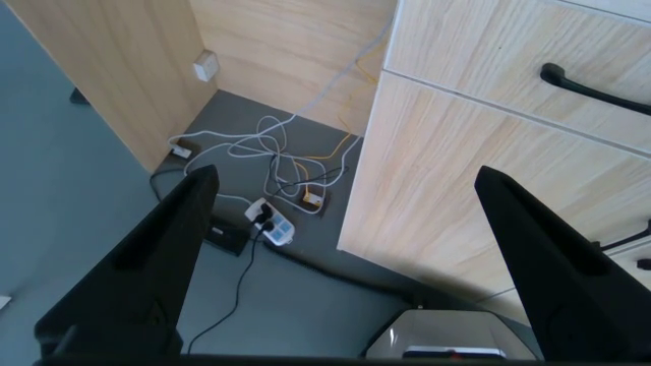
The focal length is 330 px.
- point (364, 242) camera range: 867 millimetres
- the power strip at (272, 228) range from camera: 1014 millimetres
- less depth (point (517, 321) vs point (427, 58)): point (427, 58)
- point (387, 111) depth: 468 millimetres
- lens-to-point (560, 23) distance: 305 millimetres
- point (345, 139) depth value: 1176 millimetres
